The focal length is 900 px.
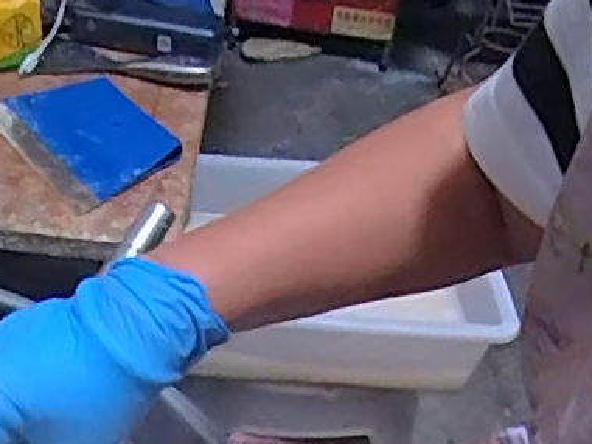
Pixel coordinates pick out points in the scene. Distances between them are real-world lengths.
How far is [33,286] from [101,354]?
12.88 inches

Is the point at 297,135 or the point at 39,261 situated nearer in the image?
the point at 39,261

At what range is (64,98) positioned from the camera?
0.84m

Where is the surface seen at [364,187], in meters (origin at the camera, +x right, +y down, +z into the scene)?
(0.033, -0.017, 0.437)

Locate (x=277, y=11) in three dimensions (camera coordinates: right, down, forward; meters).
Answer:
(-0.045, -0.503, 2.137)

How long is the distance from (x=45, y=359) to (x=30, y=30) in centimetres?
58.6

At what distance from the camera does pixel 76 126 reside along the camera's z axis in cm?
80.0

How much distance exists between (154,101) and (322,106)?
1116 millimetres

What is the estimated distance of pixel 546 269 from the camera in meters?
0.34

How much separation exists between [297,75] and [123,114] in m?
1.32

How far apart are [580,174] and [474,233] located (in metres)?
0.15

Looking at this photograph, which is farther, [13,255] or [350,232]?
[13,255]

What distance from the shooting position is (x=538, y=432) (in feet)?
0.96

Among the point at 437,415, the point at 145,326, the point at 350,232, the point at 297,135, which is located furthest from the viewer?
the point at 297,135

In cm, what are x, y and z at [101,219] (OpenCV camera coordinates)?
(-15.5, -0.2, 70.9)

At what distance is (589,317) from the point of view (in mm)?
330

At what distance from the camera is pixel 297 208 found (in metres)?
0.43

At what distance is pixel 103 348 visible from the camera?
0.37 meters

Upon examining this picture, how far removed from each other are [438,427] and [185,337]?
1.03 m

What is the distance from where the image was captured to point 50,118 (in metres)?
0.81

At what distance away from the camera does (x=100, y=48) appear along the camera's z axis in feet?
3.02

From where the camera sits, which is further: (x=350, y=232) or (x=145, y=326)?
(x=350, y=232)

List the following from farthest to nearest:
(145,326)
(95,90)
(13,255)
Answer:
1. (95,90)
2. (13,255)
3. (145,326)
